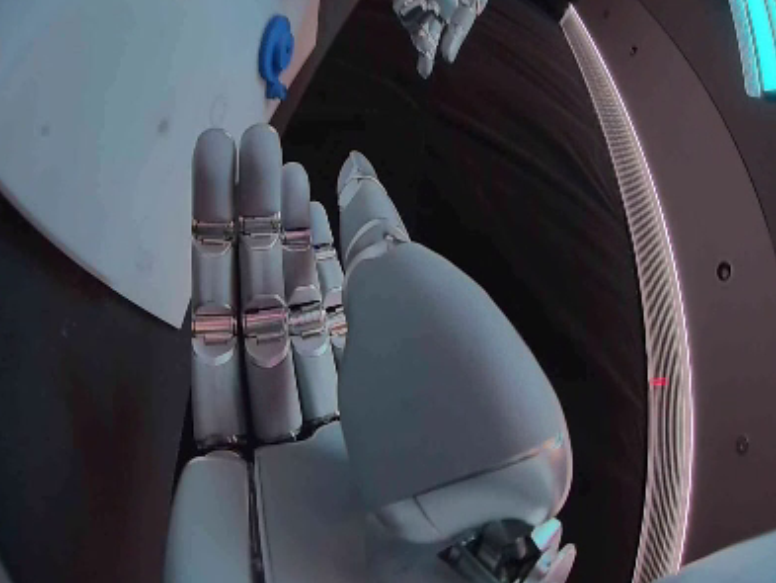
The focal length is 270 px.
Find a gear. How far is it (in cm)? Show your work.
Location: (275, 52)
Opposite edges: (276, 16), (276, 97)
Size in pixels = 97 - 16 = 81 px
Actual size ≈ 7.6 cm
Distance = focal length × actual size / size in pixels = 270 × 7.6 / 81 = 25.3 cm
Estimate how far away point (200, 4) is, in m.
0.12
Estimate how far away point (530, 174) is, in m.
1.12
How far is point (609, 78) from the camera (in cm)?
156.6
